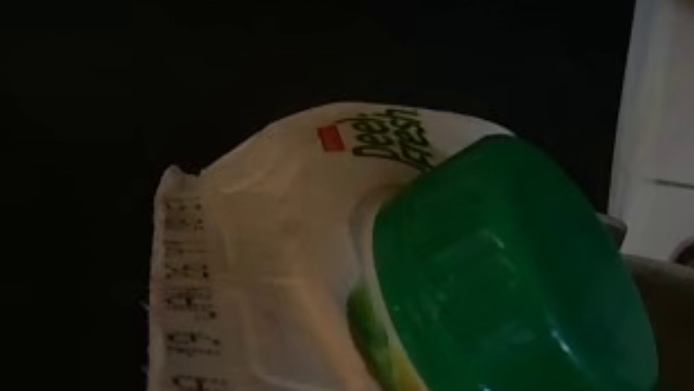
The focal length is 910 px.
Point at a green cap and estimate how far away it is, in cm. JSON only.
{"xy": [514, 304], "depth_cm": 6.6}
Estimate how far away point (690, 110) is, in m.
0.630
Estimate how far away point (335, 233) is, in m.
0.081
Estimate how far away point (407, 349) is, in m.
0.070
